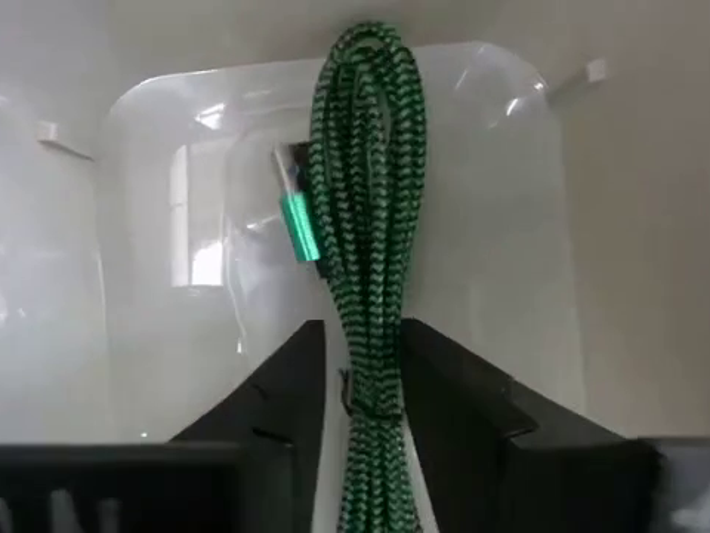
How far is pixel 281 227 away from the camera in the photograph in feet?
0.404

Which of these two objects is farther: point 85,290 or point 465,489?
point 85,290

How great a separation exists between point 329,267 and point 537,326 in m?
0.058

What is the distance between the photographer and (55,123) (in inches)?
4.38

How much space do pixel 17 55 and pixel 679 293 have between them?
137 mm

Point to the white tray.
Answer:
[33, 267]

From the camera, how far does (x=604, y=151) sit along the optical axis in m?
0.104

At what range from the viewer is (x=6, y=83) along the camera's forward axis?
0.094 m

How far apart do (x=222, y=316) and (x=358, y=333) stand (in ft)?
0.129

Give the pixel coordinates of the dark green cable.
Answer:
(366, 222)

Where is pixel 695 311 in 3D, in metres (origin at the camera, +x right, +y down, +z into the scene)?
(0.061, 0.008, 0.090)

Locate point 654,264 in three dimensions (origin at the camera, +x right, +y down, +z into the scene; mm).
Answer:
(59, 0, 97)

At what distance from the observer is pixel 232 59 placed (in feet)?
0.378

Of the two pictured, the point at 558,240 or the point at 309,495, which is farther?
the point at 558,240

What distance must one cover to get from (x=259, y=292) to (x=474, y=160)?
0.064 m

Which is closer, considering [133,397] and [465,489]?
[465,489]

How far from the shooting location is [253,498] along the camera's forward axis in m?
0.035

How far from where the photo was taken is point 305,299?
0.124 meters

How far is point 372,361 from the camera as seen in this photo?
10.7 cm
